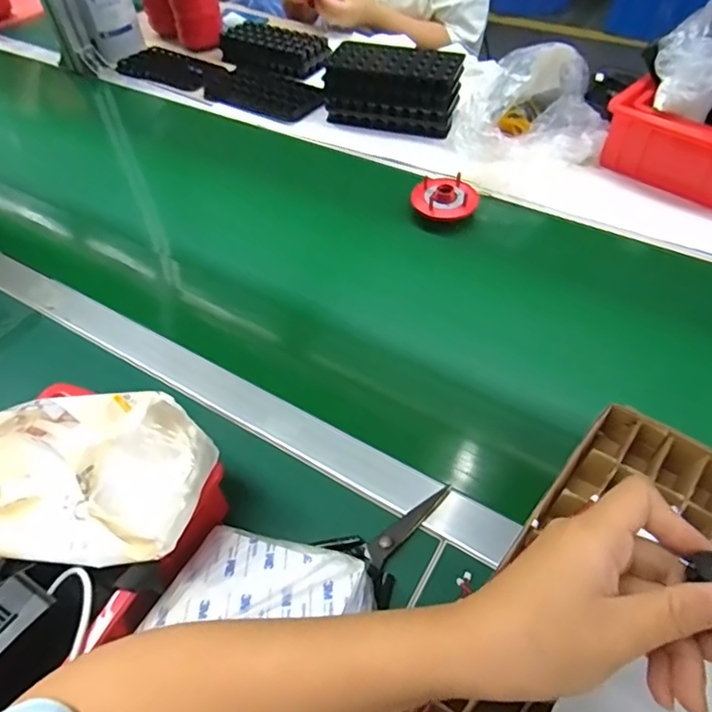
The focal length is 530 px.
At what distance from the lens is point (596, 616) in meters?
0.207

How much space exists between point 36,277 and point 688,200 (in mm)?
824

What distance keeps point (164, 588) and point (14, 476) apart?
136mm

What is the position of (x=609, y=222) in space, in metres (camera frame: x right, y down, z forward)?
(0.321, -0.169, 0.673)

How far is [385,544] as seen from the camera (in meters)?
0.413

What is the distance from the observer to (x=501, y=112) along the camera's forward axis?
2.559 feet

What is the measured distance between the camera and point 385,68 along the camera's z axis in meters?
0.784

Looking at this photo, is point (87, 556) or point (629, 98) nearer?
point (87, 556)

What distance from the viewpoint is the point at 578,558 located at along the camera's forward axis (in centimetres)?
22.0

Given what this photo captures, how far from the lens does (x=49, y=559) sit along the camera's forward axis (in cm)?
35.7

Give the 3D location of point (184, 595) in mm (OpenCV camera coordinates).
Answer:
(-115, 159, 355)

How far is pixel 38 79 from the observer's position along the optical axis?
63.77 inches

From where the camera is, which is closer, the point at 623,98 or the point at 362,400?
the point at 623,98

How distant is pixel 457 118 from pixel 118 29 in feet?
2.368

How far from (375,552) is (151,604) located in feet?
0.531

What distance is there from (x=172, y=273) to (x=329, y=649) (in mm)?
1199

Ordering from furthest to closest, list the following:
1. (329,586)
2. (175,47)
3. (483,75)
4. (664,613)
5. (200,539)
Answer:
(175,47)
(483,75)
(200,539)
(329,586)
(664,613)

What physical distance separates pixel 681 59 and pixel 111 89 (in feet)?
3.416

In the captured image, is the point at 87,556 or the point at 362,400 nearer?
the point at 87,556

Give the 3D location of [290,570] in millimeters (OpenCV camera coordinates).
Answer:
(-44, 146, 362)

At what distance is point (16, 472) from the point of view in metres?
0.382

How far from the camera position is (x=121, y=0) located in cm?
102.3

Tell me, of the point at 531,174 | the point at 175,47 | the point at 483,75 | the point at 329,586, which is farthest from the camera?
the point at 175,47
